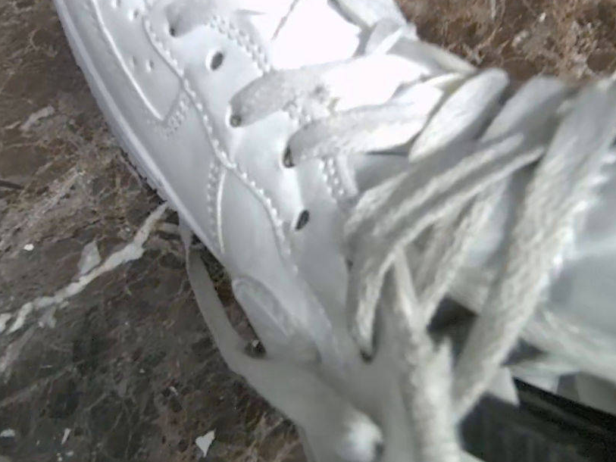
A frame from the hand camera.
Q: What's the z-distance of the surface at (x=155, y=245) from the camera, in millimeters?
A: 218 millimeters.
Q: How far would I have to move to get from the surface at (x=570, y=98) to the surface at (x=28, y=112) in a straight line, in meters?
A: 0.226 meters.
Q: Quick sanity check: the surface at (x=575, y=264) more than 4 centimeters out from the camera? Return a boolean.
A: True
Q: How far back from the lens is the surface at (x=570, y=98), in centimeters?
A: 8.9 centimeters.
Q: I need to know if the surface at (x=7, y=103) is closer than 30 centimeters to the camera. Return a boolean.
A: True
